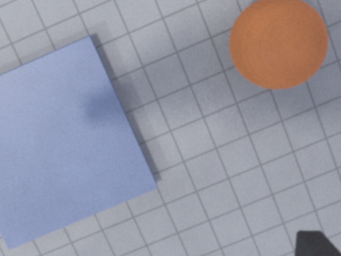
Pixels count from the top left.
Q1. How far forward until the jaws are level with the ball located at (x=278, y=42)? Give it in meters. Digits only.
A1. 0.066

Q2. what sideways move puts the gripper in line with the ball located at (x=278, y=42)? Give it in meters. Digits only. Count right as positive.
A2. 0.062

